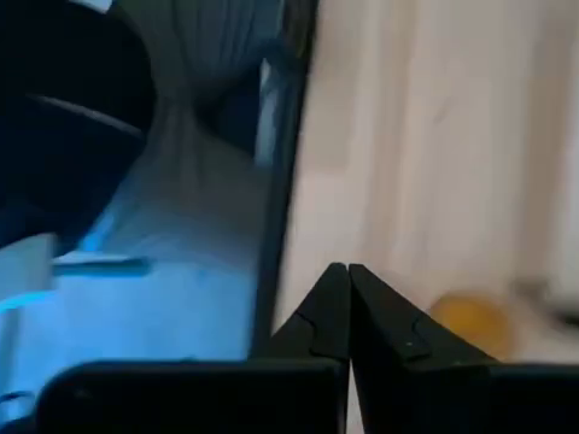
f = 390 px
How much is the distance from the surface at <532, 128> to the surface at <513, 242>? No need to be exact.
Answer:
The surface at <532, 128> and the surface at <513, 242> sit about 9 centimeters from each other.
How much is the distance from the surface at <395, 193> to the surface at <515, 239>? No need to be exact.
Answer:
The surface at <395, 193> and the surface at <515, 239> sit about 10 centimeters from each other.
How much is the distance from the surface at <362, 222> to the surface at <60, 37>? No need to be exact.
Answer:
The surface at <362, 222> and the surface at <60, 37> sit about 56 centimeters from each other.
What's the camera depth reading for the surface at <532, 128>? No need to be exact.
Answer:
The camera is separated from the surface at <532, 128> by 29 centimeters.
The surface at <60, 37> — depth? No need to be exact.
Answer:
Relative to the camera, the surface at <60, 37> sits at a depth of 61 centimeters.
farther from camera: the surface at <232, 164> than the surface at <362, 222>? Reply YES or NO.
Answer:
YES
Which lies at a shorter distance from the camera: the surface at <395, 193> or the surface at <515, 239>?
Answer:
In the depth comparison of the surface at <395, 193> and the surface at <515, 239>, the closer one is the surface at <515, 239>.
